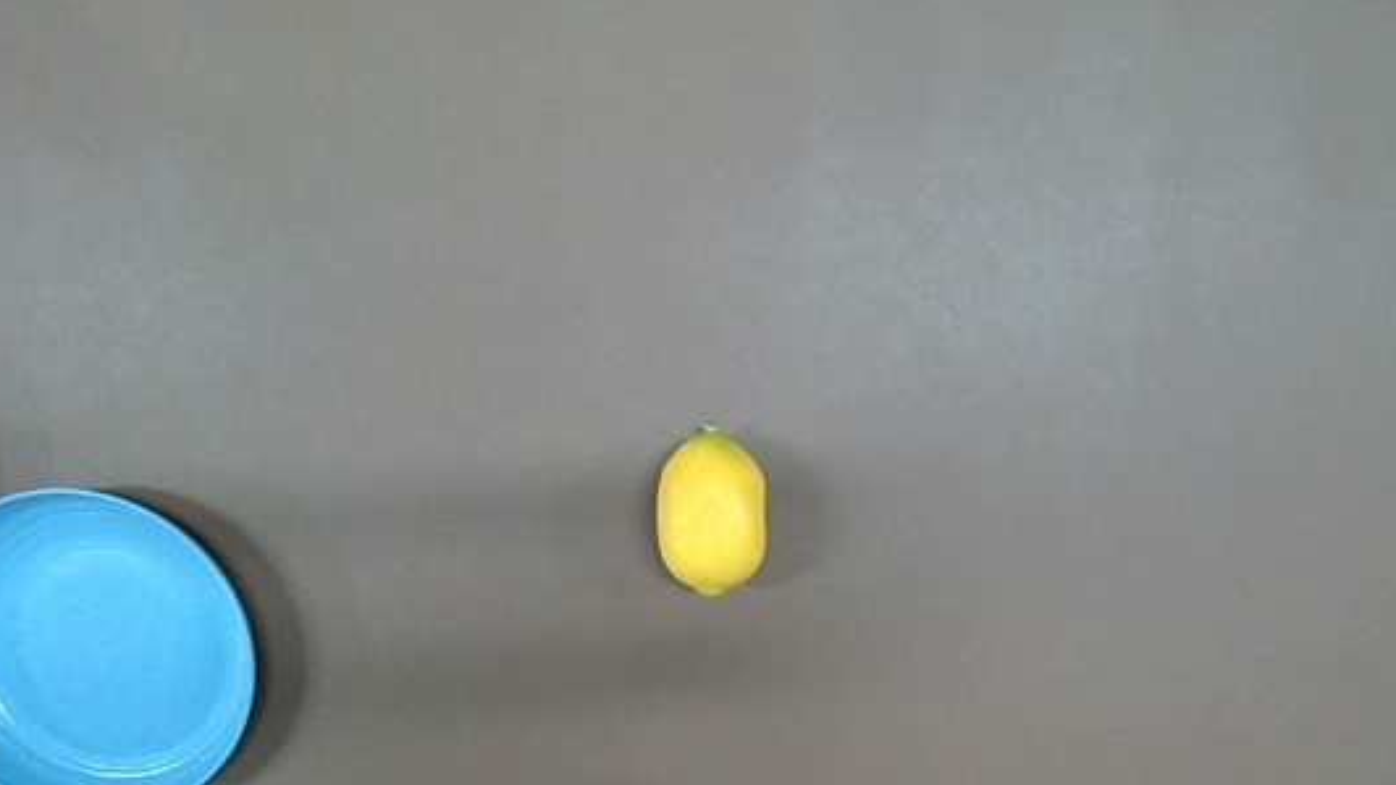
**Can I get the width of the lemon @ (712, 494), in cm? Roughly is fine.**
Around 6 cm, I'd say.

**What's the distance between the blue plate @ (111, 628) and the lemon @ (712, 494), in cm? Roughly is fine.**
About 38 cm apart.

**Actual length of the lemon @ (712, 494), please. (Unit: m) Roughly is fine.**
It's about 0.09 m long.

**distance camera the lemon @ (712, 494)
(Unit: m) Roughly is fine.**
Depth: 0.54 m.

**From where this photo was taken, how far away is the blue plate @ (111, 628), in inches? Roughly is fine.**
It's 24 in away.

